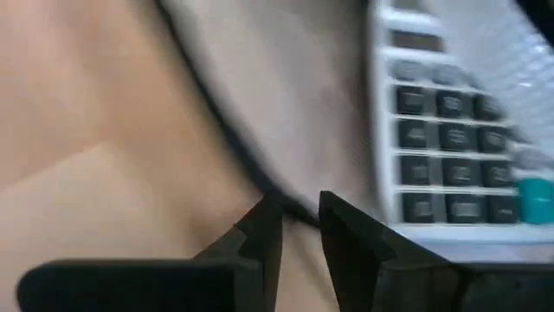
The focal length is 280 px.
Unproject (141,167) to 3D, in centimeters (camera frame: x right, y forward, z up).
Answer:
(-5.0, 10.5, -0.4)

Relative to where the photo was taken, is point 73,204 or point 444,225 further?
point 444,225

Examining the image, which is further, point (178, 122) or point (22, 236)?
point (178, 122)

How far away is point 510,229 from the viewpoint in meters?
0.125

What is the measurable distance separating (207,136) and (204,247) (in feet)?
0.145

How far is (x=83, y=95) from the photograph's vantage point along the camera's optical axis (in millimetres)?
105

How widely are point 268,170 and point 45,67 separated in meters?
0.093

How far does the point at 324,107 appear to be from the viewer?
139 mm

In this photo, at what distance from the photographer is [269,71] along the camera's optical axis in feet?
0.449

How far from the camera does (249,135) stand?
12.6cm

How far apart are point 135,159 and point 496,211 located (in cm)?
15.6

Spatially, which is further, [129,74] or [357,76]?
[357,76]

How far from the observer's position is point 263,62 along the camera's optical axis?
0.449 ft

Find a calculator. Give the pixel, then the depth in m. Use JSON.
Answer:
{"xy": [450, 130], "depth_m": 0.131}

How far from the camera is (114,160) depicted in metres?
0.102

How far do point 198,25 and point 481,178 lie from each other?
14.9 cm

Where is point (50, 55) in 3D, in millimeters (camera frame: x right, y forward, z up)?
(-85, 105, 38)

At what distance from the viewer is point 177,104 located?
116 mm
